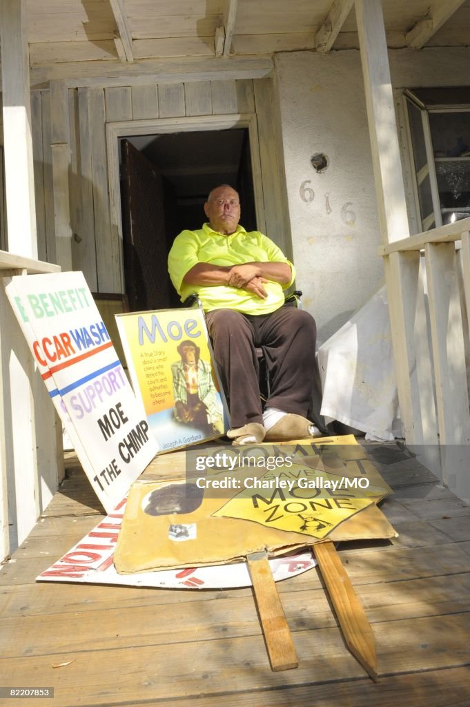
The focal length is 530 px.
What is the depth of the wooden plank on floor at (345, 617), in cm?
113.5
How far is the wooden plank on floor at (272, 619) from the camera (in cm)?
112.5
